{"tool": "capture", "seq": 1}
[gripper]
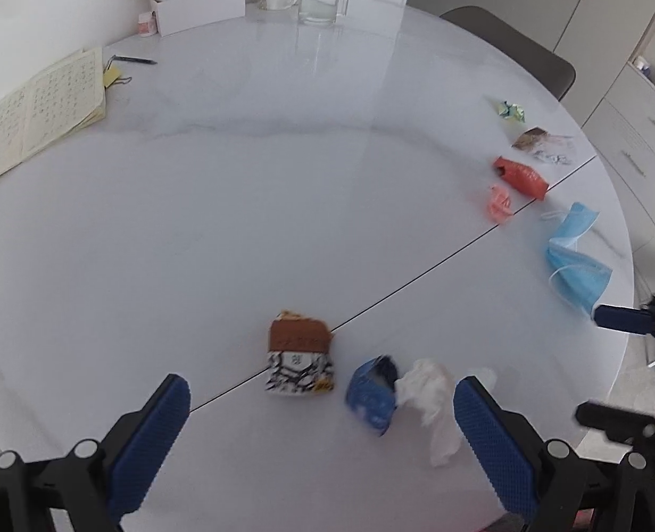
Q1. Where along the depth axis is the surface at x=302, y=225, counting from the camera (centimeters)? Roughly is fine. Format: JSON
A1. {"answer_cm": 29}

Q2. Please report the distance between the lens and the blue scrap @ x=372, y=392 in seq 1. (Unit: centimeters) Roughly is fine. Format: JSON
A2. {"answer_cm": 20}

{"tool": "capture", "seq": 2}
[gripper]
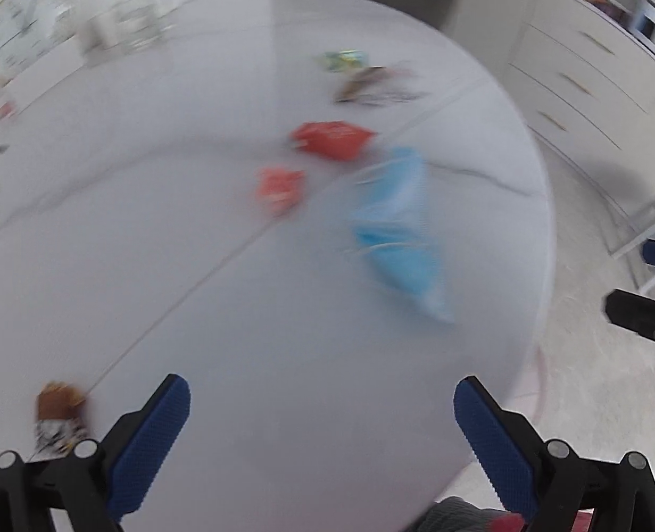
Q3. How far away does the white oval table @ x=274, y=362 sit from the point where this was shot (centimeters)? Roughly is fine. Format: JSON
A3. {"answer_cm": 23}

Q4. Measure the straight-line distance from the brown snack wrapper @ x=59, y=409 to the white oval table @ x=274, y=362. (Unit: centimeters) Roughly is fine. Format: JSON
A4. {"answer_cm": 18}

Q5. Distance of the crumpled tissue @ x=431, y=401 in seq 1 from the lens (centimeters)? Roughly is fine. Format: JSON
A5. {"answer_cm": 19}

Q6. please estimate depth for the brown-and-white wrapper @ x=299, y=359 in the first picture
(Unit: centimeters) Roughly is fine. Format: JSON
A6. {"answer_cm": 21}

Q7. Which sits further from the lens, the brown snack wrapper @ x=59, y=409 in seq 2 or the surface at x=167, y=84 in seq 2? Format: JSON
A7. {"answer": "surface at x=167, y=84 in seq 2"}

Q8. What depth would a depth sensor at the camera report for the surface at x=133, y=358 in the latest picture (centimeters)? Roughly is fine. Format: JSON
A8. {"answer_cm": 22}

